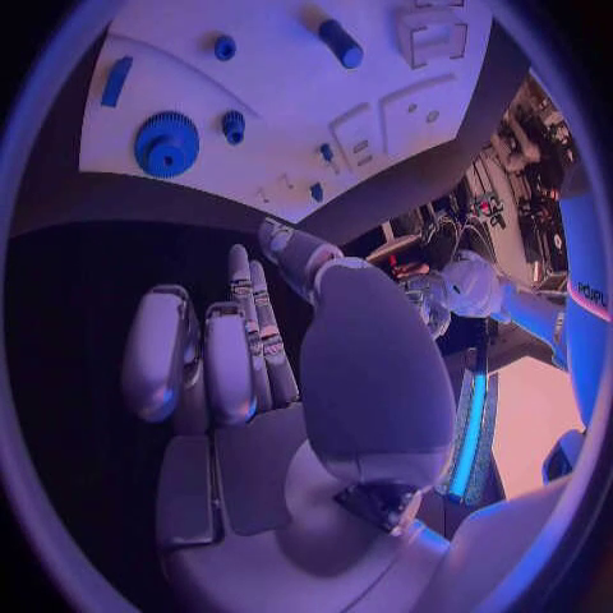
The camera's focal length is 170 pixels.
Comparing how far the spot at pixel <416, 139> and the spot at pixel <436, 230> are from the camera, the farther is the spot at pixel <436, 230>.
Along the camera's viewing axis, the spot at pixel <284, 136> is 16.0 cm out.
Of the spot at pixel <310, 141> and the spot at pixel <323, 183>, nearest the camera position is the spot at pixel <310, 141>.
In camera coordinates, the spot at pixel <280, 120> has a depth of 13.8 cm.
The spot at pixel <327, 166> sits 23.6 cm from the camera.
